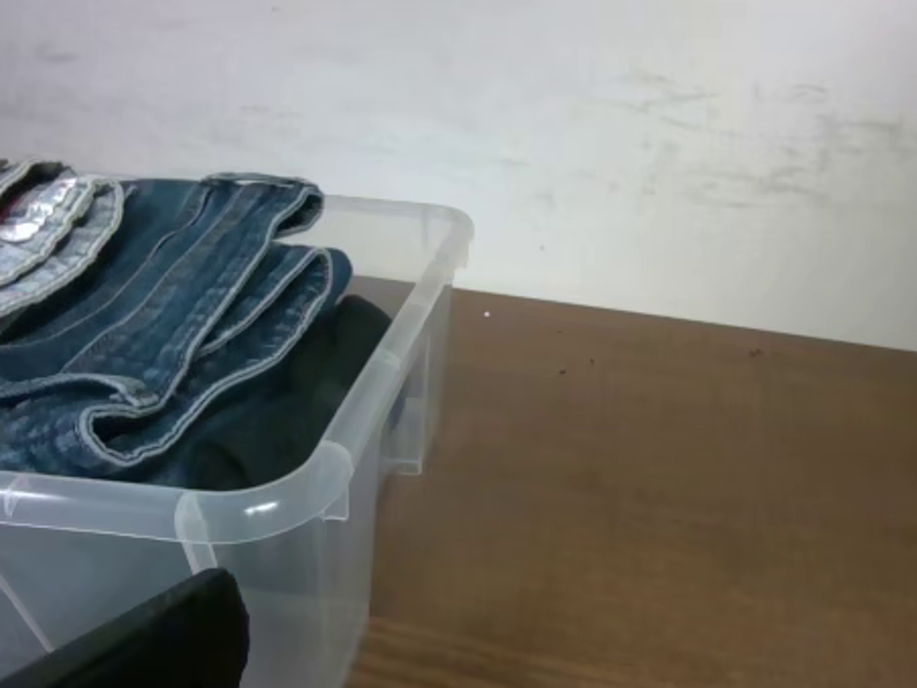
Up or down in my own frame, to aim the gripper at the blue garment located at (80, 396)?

down

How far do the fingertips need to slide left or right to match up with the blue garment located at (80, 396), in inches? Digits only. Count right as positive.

-6.3

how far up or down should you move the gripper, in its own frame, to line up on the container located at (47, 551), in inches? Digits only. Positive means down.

2.1

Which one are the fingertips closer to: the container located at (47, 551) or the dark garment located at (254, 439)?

container

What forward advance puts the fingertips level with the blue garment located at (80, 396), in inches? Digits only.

4.8

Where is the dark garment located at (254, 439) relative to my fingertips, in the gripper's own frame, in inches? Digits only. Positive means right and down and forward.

[-4.6, 2.3, 5.6]

